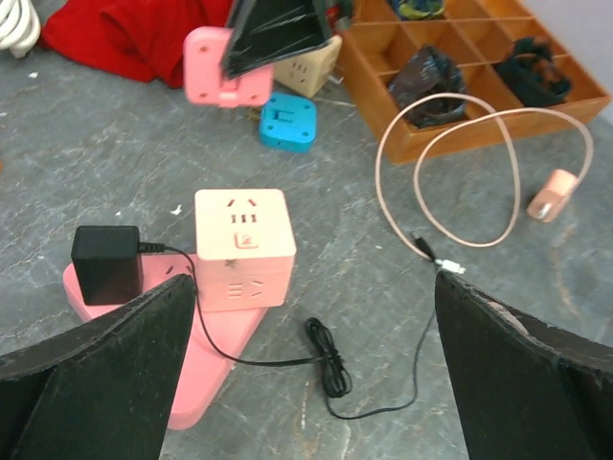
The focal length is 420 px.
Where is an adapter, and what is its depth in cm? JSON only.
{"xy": [104, 254], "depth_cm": 23.5}
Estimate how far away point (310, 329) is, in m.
0.320
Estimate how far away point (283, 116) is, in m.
0.422
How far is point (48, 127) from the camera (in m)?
0.366
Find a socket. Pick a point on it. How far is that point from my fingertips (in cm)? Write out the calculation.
Where the fingertips would meet: at (313, 283), depth ≈ 14.9 cm
Socket: at (245, 240), depth ≈ 25.0 cm
Ahead = object depth − fingertip depth = 25.0 − 14.9 = 10.1 cm
Right of the fingertips ≈ -4.2 cm
Down from the fingertips ≈ -1.3 cm
Distance = √(ahead² + right² + down²) = √(10.1² + (-4.2)² + (-1.3)²) = 11.0 cm
